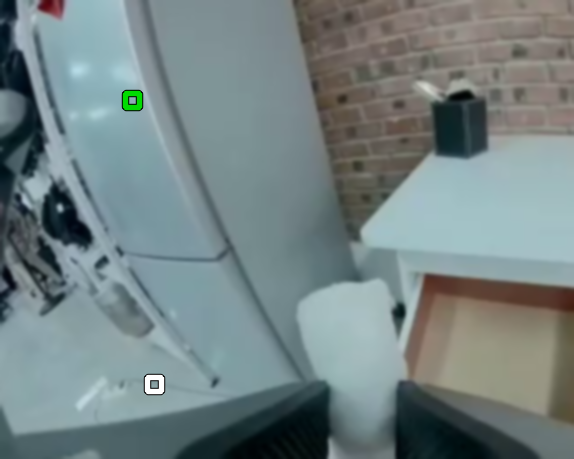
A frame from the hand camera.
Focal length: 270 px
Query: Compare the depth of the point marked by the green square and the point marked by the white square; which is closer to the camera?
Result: The point marked by the green square
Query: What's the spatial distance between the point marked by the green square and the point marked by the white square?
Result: ~130.8 cm
